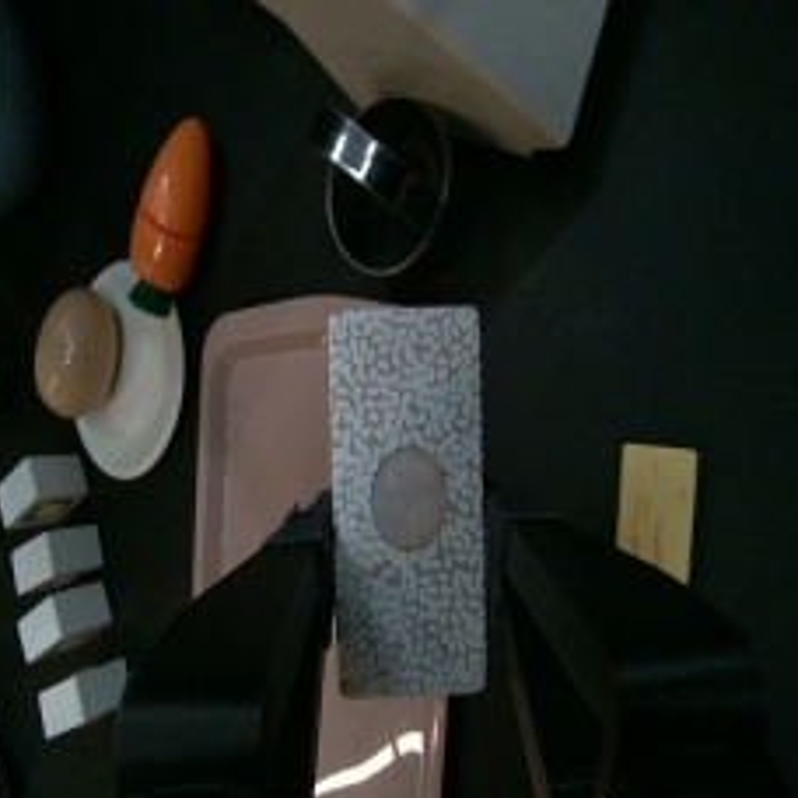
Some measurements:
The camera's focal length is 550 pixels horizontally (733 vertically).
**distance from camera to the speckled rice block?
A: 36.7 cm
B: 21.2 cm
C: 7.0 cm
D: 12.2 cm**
D: 12.2 cm

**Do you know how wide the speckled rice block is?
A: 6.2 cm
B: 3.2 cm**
B: 3.2 cm

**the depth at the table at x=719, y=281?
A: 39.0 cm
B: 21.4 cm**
B: 21.4 cm

